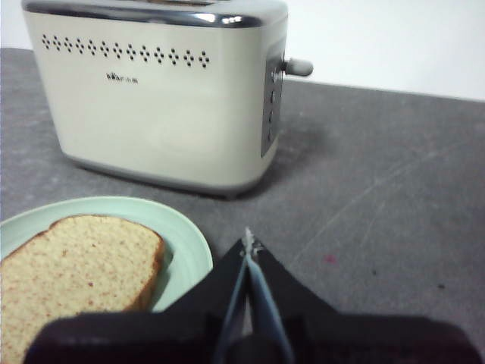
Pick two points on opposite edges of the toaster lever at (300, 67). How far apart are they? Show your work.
Actual size ≈ 3.1 cm
Opposite edges: (283, 65), (313, 70)
Size in pixels = √((313 - 283)² + (70 - 65)²) = 30 px
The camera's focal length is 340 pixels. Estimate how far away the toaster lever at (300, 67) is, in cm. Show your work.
Depth = focal length · actual size / size in pixels = 340 · 3.1 / 30 = 35.1 cm
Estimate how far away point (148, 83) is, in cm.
30.4
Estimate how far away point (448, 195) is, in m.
0.387
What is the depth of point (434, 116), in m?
0.588
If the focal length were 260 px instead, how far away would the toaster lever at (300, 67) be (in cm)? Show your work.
Depth = focal length · actual size / size in pixels = 260 · 3.1 / 30 = 26.9 cm
